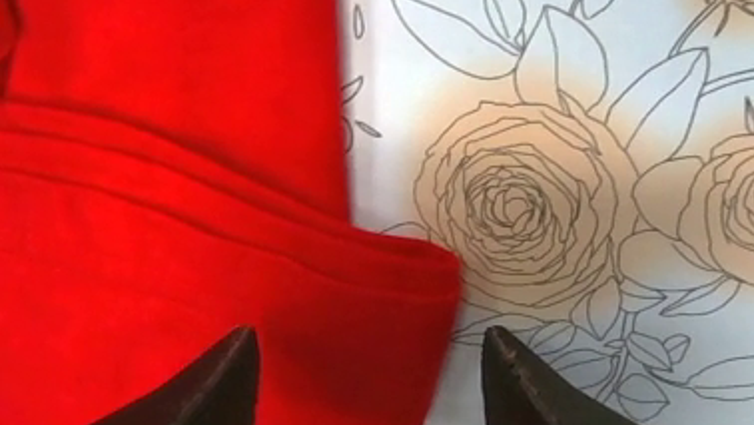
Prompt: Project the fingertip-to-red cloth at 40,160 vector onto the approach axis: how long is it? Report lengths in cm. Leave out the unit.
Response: 3

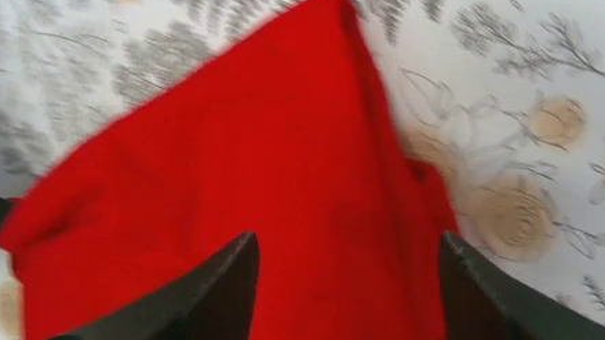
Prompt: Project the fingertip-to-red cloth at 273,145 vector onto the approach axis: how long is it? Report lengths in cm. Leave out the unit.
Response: 8

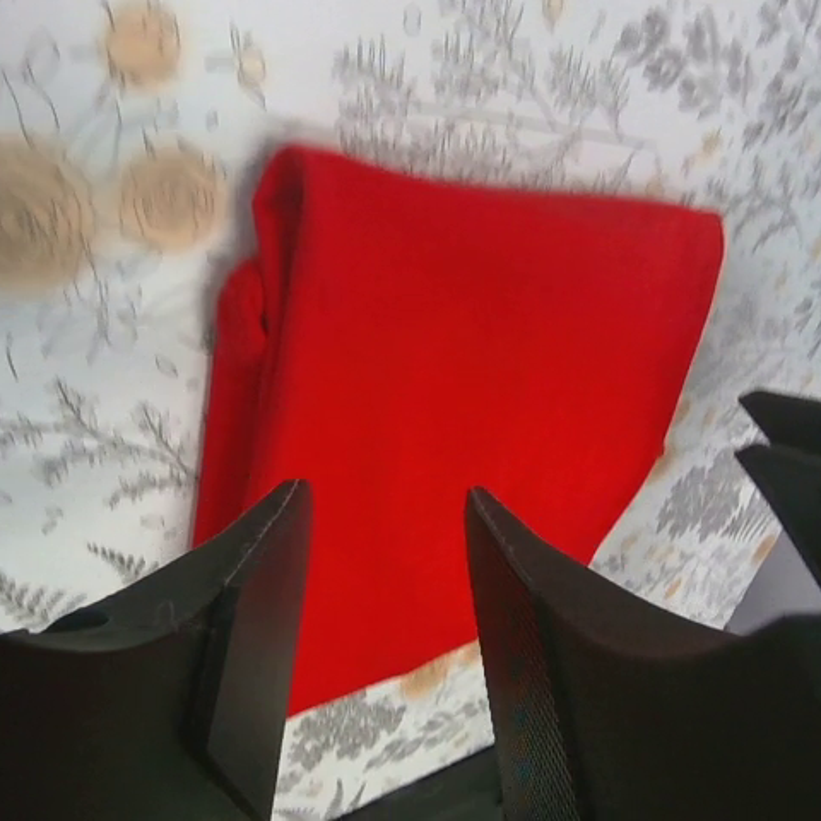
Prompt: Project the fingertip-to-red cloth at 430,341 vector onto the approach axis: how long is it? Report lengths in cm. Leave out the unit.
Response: 9

